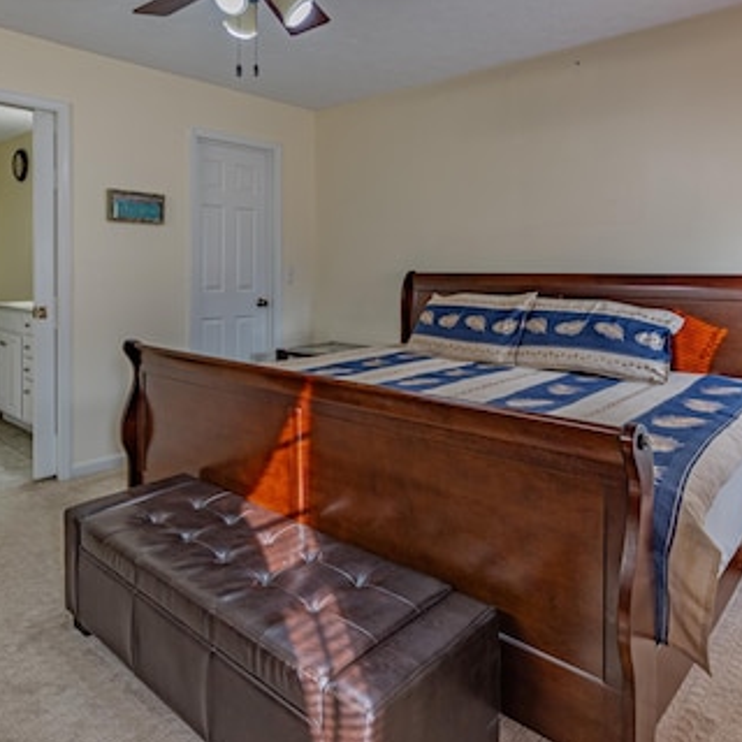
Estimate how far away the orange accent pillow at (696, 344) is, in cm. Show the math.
Endpoints: (703, 318), (689, 373)
Real span ≈ 27.7 cm
Span in pixels = √((703 - 689)² + (373 - 318)²) = 57 px
Focal length ≈ 630 px
Distance from the camera = focal length × real span / span in pixels = 630 × 27.7 / 57 = 306.2 cm
